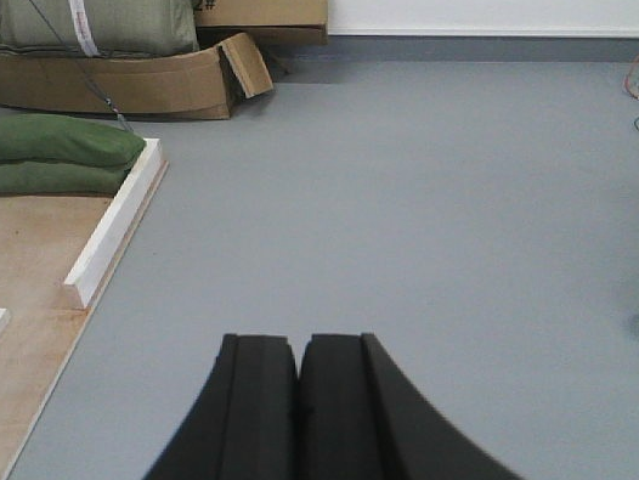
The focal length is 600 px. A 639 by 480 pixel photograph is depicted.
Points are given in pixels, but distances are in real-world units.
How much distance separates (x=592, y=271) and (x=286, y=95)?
1273mm

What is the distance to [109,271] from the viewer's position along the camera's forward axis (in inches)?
58.03

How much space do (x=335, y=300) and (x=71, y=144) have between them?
0.860 meters

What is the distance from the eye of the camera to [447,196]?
174.7 cm

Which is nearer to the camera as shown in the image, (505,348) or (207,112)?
(505,348)

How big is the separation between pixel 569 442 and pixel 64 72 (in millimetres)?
1827

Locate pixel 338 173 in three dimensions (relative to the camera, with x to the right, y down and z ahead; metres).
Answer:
(0.057, -0.206, 1.848)

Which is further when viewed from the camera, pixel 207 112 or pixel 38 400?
pixel 207 112

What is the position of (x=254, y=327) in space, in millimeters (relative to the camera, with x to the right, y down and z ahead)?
(-142, 191, 1317)

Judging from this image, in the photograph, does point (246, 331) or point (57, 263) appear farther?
point (57, 263)

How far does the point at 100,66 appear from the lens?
196.4 centimetres

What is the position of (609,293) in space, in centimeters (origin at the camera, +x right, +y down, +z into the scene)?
(66.9, 12.3, 143.7)

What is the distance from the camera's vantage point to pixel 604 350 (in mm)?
1303

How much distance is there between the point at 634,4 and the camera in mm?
2350

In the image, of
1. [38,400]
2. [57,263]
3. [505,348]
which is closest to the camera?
[38,400]

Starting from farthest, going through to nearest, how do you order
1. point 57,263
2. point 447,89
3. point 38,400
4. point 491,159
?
point 447,89
point 491,159
point 57,263
point 38,400

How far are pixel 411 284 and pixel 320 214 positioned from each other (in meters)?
0.359

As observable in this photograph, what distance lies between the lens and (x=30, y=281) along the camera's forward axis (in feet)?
4.729

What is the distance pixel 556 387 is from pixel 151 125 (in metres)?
1.534

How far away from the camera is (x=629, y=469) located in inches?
42.98

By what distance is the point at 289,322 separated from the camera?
135.7 cm

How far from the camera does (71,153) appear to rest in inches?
64.93

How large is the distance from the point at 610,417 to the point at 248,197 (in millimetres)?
1049
